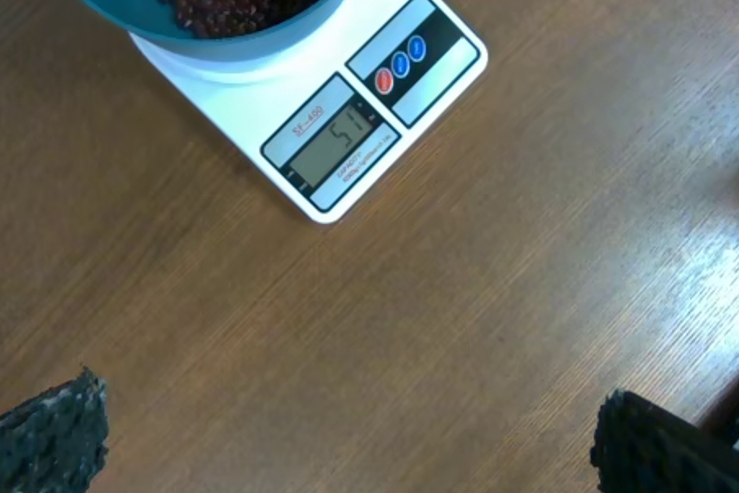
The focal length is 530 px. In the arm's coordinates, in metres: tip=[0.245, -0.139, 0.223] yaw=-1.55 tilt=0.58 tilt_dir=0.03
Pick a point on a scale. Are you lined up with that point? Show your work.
Scale: pixel (323, 106)
Where the gripper would land: (359, 330)
Offset right in the picture ≈ -0.022 m
Offset up in the picture ≈ 0.133 m
Picture right, in the arm's axes = (cos(yaw), sin(yaw)) = (cos(-1.55), sin(-1.55)) = (0.021, -1.000)
Picture up, in the arm's axes = (-sin(yaw), cos(yaw)) = (1.000, 0.021)
Move = offset right × picture right + offset up × picture up = -0.022 × (0.021, -1.000) + 0.133 × (1.000, 0.021) = (0.133, 0.025) m
New position = tip + move = (0.245, -0.139) + (0.133, 0.025) = (0.378, -0.114) m
Length of the move = √(0.133² + 0.025²) = 0.135 m
Lined up (within 0.02 m)? 0.135 ≥ 0.02, so no
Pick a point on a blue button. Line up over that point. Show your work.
Blue button: pixel (415, 46)
Where the gripper would land: (359, 330)
Offset right in the picture ≈ 0.033 m
Offset up in the picture ≈ 0.173 m
Picture right, in the arm's axes = (cos(yaw), sin(yaw)) = (cos(-1.55), sin(-1.55)) = (0.021, -1.000)
Picture up, in the arm's axes = (-sin(yaw), cos(yaw)) = (1.000, 0.021)
Move = offset right × picture right + offset up × picture up = 0.033 × (0.021, -1.000) + 0.173 × (1.000, 0.021) = (0.174, -0.029) m
New position = tip + move = (0.245, -0.139) + (0.174, -0.029) = (0.419, -0.168) m
Length of the move = √(0.174² + (-0.029)²) = 0.176 m
Lined up before the move (within 0.02 m)? 0.176 ≥ 0.02, so no
